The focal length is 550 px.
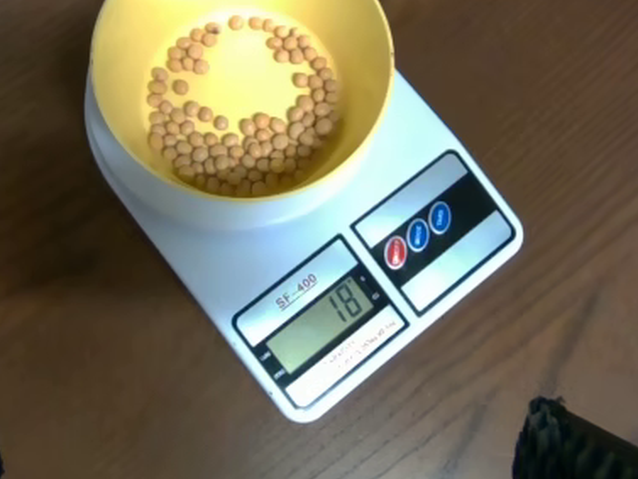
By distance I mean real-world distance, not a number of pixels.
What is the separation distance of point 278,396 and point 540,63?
9.42 inches

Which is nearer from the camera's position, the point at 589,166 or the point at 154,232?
the point at 154,232

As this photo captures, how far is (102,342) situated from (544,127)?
0.871 feet

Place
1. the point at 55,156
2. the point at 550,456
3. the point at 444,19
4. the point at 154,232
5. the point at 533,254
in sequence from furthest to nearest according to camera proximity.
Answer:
1. the point at 444,19
2. the point at 533,254
3. the point at 55,156
4. the point at 154,232
5. the point at 550,456

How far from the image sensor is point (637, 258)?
313 mm

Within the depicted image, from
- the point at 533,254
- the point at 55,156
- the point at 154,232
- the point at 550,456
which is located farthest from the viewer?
the point at 533,254

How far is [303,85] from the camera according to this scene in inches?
10.28

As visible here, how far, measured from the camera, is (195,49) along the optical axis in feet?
0.84

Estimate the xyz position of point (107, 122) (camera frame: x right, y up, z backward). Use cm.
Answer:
(-8.0, 4.4, -20.0)

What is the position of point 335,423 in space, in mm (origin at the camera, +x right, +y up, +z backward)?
(7, -91, -271)

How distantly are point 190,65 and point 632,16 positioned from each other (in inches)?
10.44

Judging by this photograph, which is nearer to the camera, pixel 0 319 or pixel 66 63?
pixel 0 319

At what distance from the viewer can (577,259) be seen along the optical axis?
1.010 ft

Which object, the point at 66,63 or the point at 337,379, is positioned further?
the point at 66,63

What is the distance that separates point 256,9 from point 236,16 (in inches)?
0.40

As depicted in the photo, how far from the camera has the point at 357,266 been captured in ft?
0.89

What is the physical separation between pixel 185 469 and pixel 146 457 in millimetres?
20

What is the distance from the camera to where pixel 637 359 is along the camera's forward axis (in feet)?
0.98

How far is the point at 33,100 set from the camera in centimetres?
28.5

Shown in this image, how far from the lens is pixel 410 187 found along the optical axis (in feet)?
0.92

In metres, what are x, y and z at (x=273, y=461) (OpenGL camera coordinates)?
(-0.023, -0.107, -0.263)

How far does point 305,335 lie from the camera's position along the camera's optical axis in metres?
0.26

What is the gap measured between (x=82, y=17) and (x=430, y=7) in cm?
20.0
